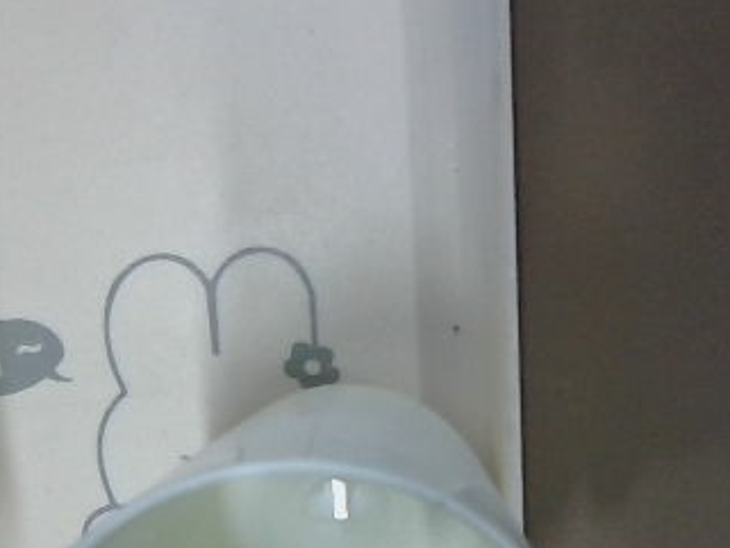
does the camera sit more than 50 cm from the point at (346,146)
Write 1 for yes and 0 for no.
Answer: 0
dist the point at (374,128) to the point at (383,78) in centimetres?
Answer: 0.9 cm
How far is the point at (119,146) to the point at (212,210) in centimetres?
Answer: 2.1 cm
Please give distance of the point at (480,485) from the point at (392,405). I need it in centimetres.
Answer: 3.4 cm
What's the distance from my viewpoint to the point at (392,405) in centimetres?
Answer: 19.8 cm
What is the depth value of the point at (383,78) in centimetres?
Answer: 20.1 cm
Which has the larger distance to the camera, the point at (119,146) or the point at (480,485)?
Answer: the point at (119,146)
